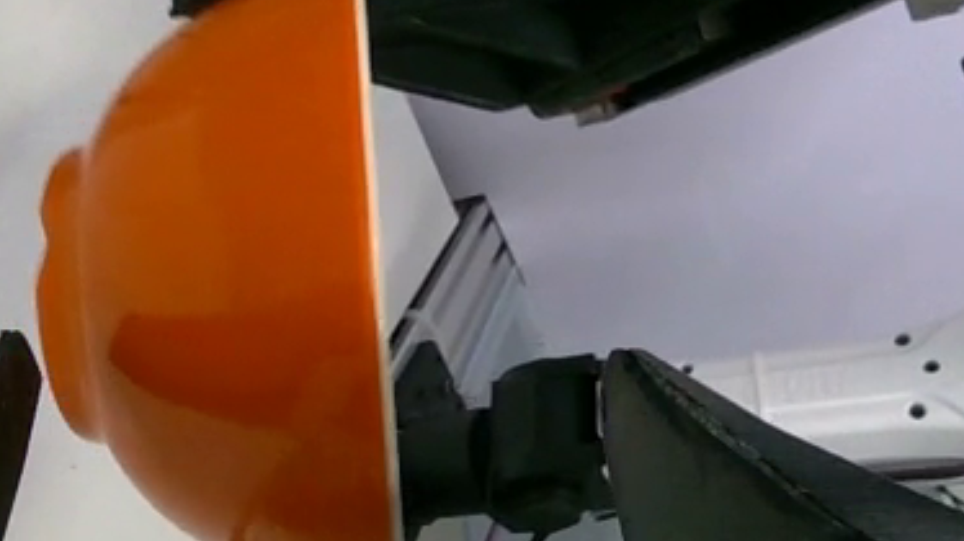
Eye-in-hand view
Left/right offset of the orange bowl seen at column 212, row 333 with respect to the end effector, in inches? left by 0.5 inches
